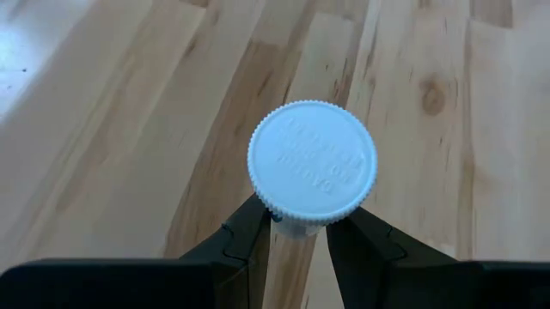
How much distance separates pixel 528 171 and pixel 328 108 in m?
0.21

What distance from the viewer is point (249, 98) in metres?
0.20

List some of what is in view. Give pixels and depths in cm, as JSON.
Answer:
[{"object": "white cap", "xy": [312, 163], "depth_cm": 6.6}]

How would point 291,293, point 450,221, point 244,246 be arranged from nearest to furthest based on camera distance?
point 244,246 → point 291,293 → point 450,221

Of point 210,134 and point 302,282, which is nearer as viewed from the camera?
point 302,282

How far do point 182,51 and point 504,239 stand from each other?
0.861ft

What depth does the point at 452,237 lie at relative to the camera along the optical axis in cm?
17.8

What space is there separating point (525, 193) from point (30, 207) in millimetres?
323

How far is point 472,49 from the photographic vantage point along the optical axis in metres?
0.24

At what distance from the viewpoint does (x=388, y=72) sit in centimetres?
22.2

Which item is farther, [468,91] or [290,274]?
[468,91]

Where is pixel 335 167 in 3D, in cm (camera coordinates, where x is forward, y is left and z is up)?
(6.5, -1.4, -0.3)

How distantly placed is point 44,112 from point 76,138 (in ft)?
0.10

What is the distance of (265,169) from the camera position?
0.07 m

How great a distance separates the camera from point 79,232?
0.16 metres

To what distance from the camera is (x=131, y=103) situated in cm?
19.6

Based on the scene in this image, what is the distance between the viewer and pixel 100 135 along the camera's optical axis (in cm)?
18.6

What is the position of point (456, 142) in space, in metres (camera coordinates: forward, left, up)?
(0.203, -0.132, 0.010)
